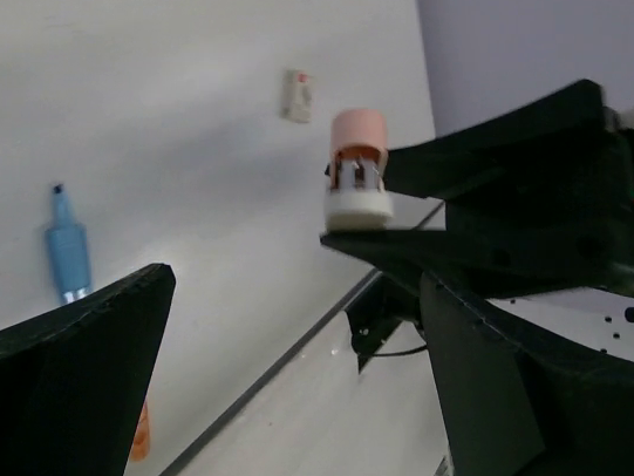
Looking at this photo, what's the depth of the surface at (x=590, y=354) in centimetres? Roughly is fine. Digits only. 8
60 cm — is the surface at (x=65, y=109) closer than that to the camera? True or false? True
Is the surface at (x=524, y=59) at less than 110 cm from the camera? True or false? True
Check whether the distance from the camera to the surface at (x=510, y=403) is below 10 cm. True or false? True
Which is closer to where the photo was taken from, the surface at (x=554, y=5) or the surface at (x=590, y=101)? surface at (x=590, y=101)
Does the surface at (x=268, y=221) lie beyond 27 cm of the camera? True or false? True
